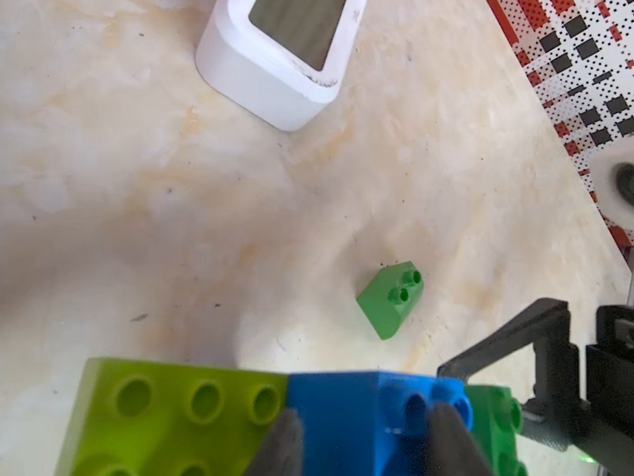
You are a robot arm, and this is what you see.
pointing at the white clock: required horizontal and vertical move
Give it in millimetres. Answer: Left: 40mm and up: 70mm
To line the hand up with the lime brick at (162, 444), how far left or right, and how far up or down, in millimetres? Answer: Left: 45mm and down: 0mm
So is the loose green brick at (391, 300) left of the fingers, or right of them? Answer: Right
camera to the white clock distance pls
Give it in millimetres. Answer: Around 228mm
How far back from the lens is the lime brick at (162, 444), in millimetres? Answer: Around 93mm
